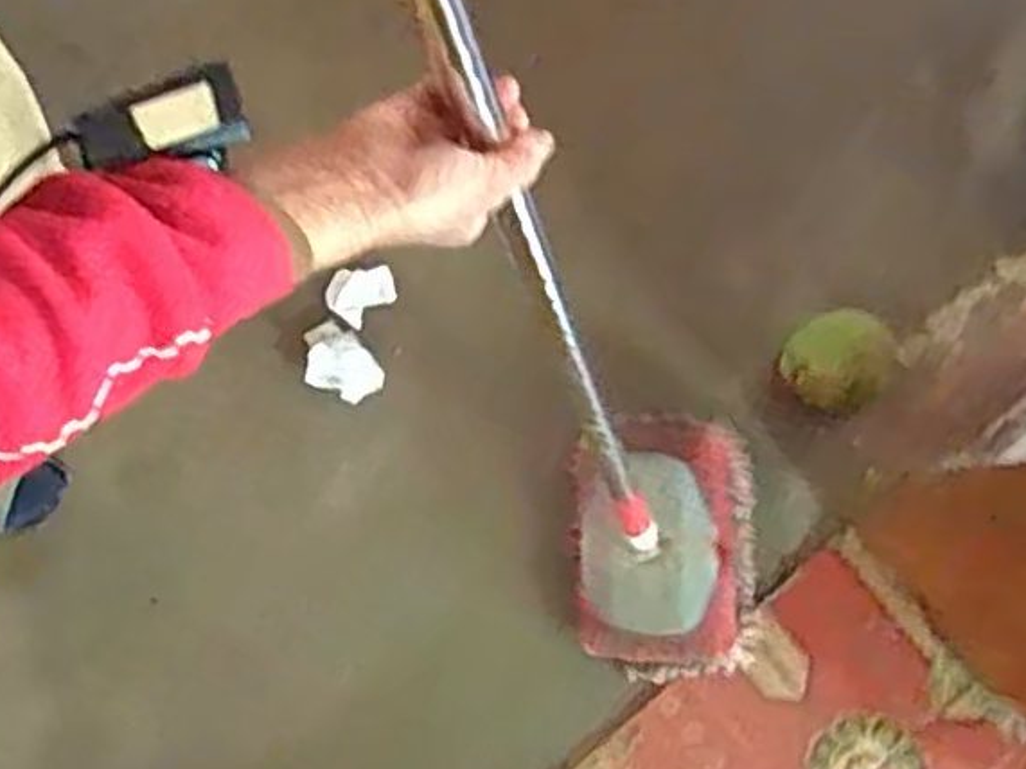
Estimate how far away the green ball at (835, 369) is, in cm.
126.6
